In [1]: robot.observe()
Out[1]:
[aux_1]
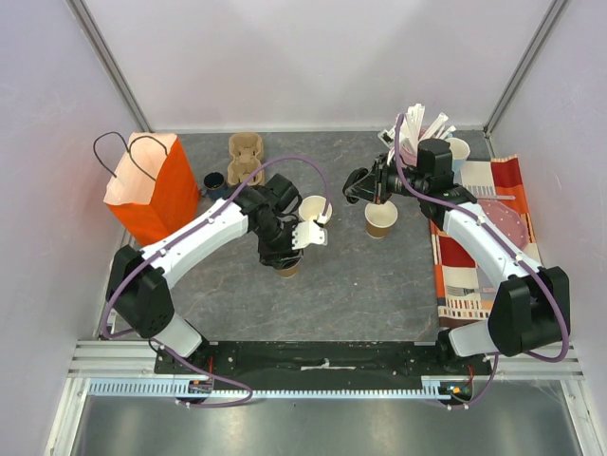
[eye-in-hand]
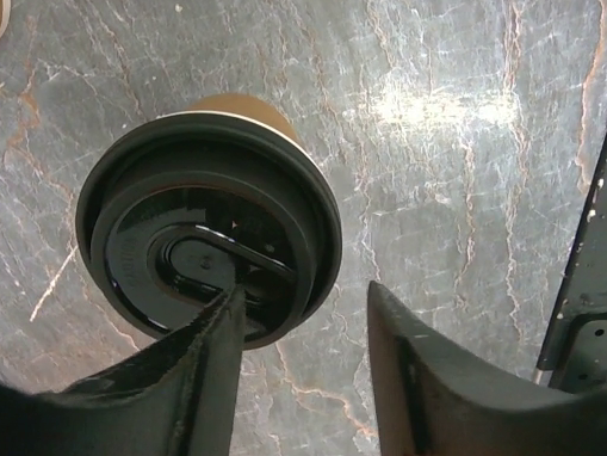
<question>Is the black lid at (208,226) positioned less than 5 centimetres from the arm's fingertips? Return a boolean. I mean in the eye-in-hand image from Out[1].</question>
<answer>True</answer>
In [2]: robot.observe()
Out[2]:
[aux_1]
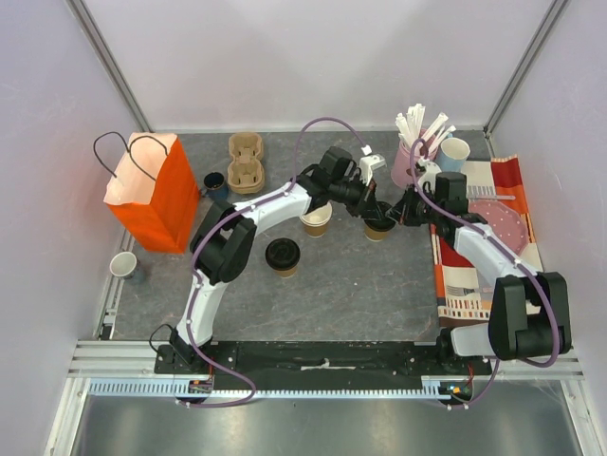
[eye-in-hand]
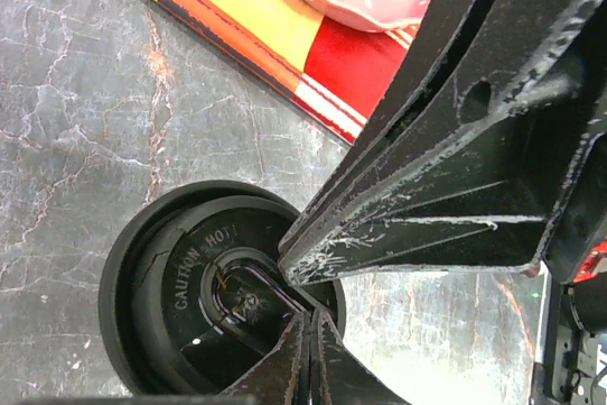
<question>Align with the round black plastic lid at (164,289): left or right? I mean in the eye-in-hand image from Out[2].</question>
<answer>Left</answer>
